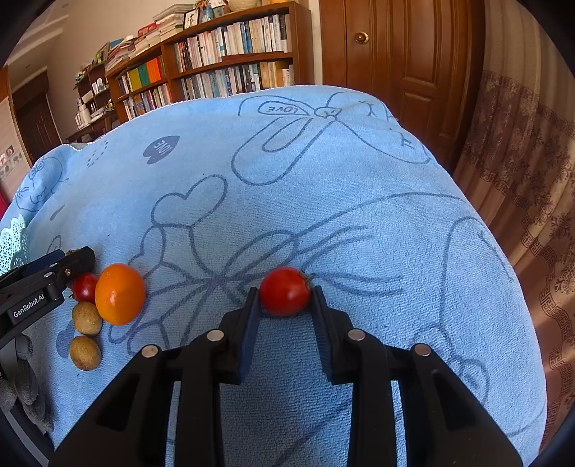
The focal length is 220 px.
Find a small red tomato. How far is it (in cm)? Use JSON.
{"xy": [284, 291], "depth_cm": 10.7}
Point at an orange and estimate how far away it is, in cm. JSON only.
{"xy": [120, 289], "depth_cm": 10.4}
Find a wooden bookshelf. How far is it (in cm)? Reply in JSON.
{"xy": [300, 55], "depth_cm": 75.8}
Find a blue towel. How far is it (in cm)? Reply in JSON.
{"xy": [206, 195], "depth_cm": 18.8}
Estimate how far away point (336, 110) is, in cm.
29.0
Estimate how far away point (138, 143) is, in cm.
29.8
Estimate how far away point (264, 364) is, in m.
0.10
